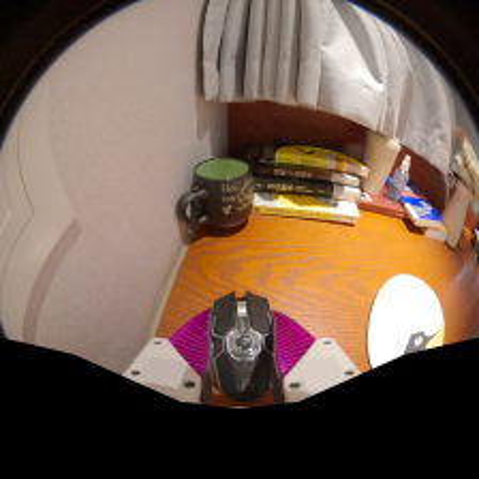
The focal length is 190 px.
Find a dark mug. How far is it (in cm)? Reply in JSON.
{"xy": [221, 195], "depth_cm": 23.8}
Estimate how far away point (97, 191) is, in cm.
9.7
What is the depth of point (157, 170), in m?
0.173
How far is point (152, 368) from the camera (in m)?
0.066
